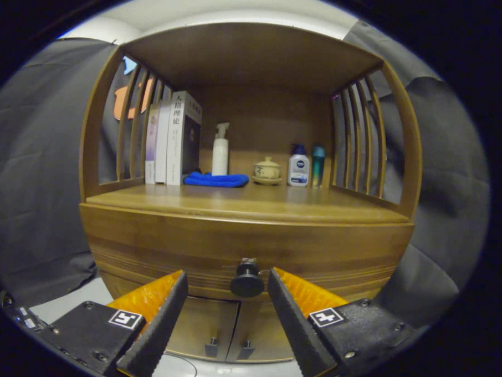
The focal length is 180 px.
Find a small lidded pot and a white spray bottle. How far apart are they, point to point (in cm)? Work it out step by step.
Small lidded pot: at (267, 169), depth ≈ 45.7 cm
White spray bottle: at (221, 149), depth ≈ 48.1 cm
Gap across the image ≈ 14.2 cm
Depth gap = 48.1 - 45.7 = 2.4 cm
Straight-line distance = √(gap across the image² + depth gap²) = √(14.2² + 2.4²) = 14.4 cm
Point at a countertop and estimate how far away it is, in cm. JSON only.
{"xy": [246, 204], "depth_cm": 24.5}
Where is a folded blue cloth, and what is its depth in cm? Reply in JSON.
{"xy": [216, 179], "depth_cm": 41.3}
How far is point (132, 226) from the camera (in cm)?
21.2
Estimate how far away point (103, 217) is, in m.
0.214
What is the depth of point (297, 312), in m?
0.078
